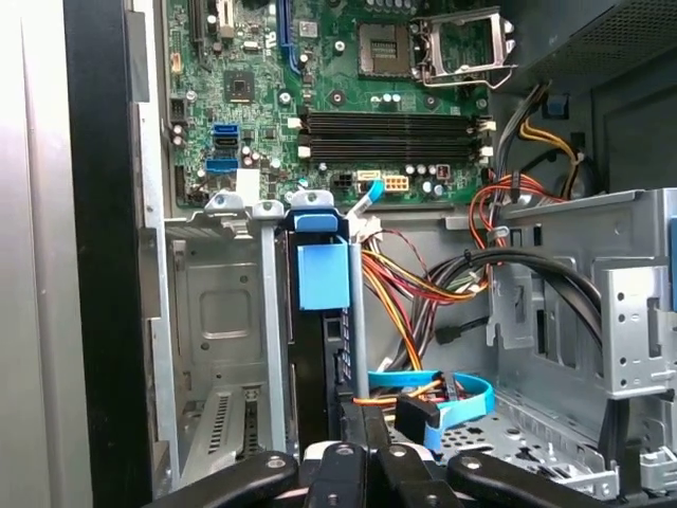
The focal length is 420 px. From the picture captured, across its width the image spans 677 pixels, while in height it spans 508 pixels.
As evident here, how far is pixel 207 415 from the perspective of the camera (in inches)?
10.02

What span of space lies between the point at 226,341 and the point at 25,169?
18.4 cm

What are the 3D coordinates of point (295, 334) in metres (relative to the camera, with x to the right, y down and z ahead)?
(-0.017, 0.031, 0.171)

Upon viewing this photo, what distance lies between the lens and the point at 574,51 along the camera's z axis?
278mm

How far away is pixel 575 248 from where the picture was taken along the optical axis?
0.253 metres

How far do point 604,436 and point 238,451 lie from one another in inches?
7.33

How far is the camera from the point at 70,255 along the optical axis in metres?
0.294

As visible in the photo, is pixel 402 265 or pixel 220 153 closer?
pixel 220 153

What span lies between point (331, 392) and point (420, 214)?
0.649 feet

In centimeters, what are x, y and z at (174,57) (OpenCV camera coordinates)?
(-11.3, -13.9, 28.6)

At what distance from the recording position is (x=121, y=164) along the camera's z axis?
0.455 feet

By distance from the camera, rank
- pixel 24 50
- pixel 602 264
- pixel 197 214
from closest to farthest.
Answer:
pixel 197 214, pixel 602 264, pixel 24 50

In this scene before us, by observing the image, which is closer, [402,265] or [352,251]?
[352,251]

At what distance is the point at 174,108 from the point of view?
0.933 ft

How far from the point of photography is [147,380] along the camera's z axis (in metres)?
0.142

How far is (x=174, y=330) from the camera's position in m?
0.291

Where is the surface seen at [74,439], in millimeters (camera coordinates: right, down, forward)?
(-188, 128, 295)

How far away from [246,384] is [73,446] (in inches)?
5.03

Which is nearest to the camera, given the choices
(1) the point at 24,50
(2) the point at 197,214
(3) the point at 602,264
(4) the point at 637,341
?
(2) the point at 197,214

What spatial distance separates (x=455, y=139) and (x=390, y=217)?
7.9cm

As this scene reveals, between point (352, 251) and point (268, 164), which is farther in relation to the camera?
point (268, 164)

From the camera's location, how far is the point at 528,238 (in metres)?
0.344

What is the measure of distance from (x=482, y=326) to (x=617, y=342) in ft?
0.527
